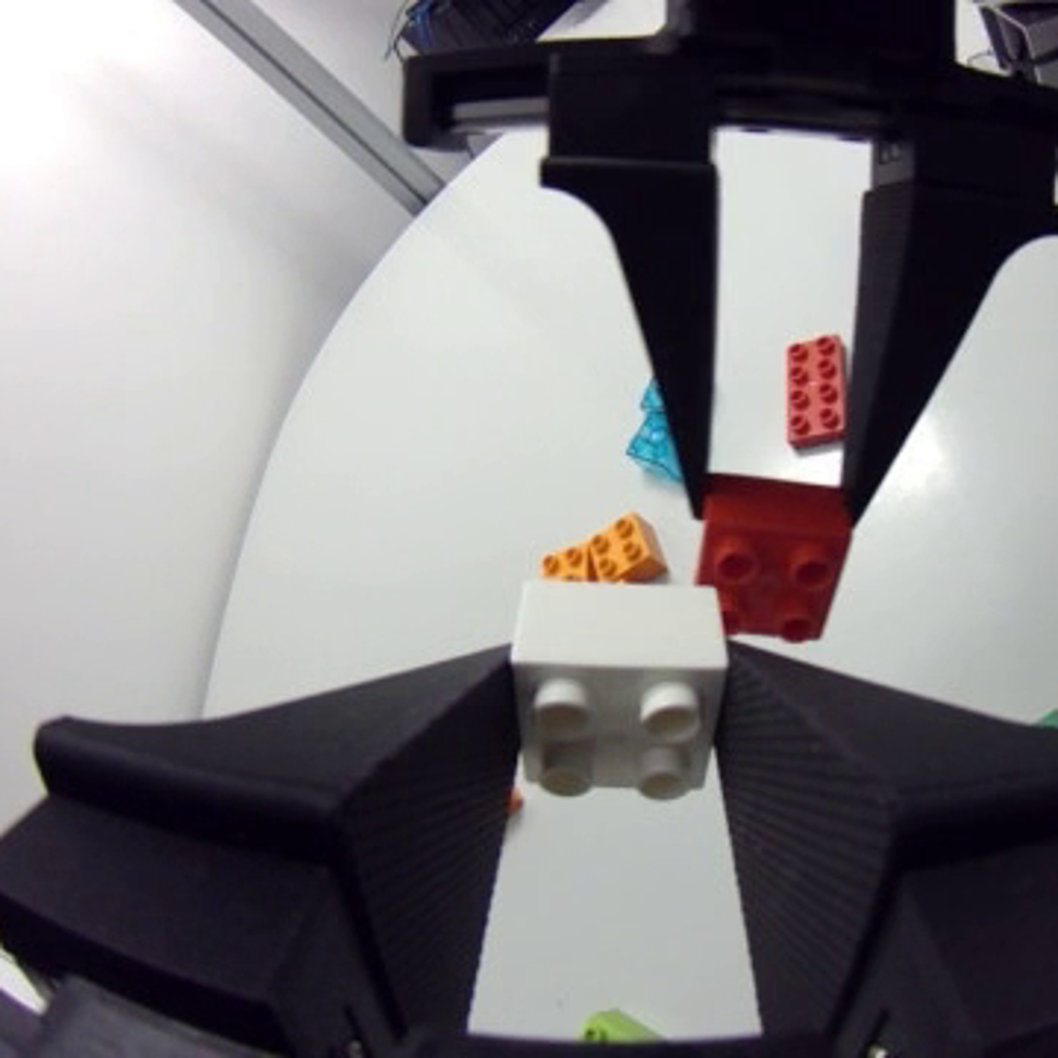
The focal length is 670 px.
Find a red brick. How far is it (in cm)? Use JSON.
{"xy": [774, 559], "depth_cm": 13.3}
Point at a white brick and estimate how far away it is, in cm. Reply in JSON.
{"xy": [621, 692], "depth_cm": 9.8}
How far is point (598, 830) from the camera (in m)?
0.290
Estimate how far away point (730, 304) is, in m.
0.418
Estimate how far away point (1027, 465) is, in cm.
25.3
